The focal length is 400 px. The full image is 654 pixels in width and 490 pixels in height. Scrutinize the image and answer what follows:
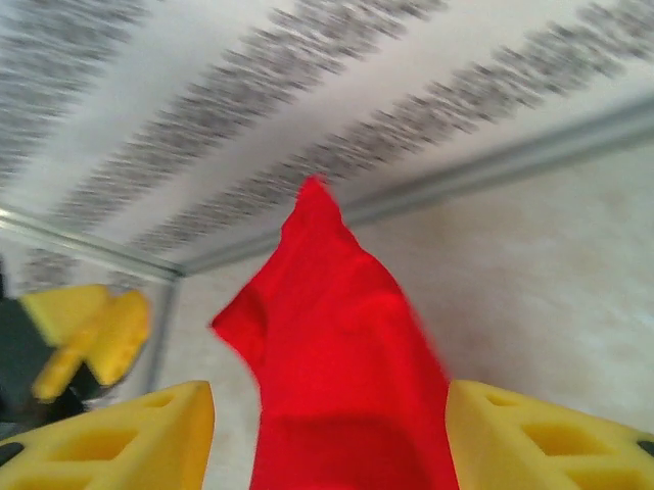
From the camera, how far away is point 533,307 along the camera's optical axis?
334 millimetres

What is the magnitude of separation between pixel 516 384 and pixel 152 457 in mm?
326

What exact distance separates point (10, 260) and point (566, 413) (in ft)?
2.626

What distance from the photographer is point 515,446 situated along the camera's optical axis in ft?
0.207

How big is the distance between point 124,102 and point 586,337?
46.6 centimetres

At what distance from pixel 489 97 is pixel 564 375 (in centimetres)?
24.0

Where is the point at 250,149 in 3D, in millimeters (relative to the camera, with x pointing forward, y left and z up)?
(458, 87, 114)

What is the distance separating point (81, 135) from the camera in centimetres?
45.7

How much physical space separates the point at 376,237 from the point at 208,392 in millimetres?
397

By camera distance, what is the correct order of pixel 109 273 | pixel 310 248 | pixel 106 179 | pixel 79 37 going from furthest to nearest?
pixel 109 273, pixel 106 179, pixel 79 37, pixel 310 248

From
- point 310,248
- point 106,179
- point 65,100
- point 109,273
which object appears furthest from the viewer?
point 109,273

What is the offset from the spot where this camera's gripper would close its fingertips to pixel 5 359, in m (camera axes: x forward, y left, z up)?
(0.105, 0.161, -0.020)

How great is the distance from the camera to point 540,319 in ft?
1.075

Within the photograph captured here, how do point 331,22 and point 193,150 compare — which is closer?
point 331,22

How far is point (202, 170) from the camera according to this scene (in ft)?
1.662

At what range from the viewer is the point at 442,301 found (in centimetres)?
39.1

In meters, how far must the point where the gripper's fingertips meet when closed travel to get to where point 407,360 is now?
0.162

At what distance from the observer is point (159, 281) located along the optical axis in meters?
0.821

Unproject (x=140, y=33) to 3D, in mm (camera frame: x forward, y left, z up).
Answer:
(324, 152, 176)

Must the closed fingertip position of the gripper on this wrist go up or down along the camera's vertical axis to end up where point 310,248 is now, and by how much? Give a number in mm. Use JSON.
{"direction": "up", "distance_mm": 36}

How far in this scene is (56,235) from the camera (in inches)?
27.25

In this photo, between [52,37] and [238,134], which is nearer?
[52,37]

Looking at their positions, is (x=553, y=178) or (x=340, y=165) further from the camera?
(x=340, y=165)

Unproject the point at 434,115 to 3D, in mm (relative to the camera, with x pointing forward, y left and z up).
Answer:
(383, -103, 128)

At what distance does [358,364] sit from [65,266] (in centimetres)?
66.2

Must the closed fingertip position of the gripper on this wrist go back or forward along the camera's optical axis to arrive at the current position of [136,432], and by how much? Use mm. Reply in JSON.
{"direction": "back", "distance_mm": 24}

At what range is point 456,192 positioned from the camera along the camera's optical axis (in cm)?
42.5
